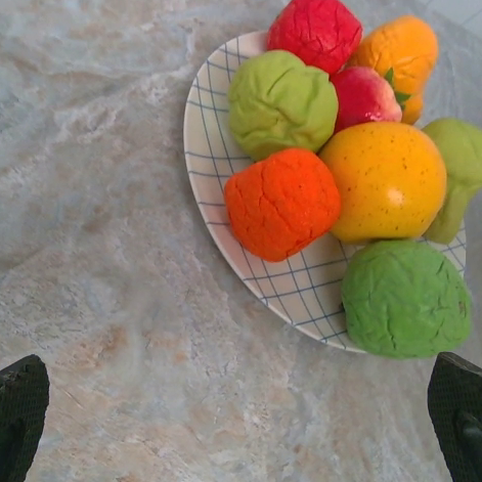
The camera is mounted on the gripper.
<question>To turn away from the fruits, should the wrist camera pan right or left?</question>
<answer>left</answer>
<question>Sweeping sideways from the photo's centre, which direction gets you to the edge without ever passing the fruits, right or left?</question>
<answer>left</answer>
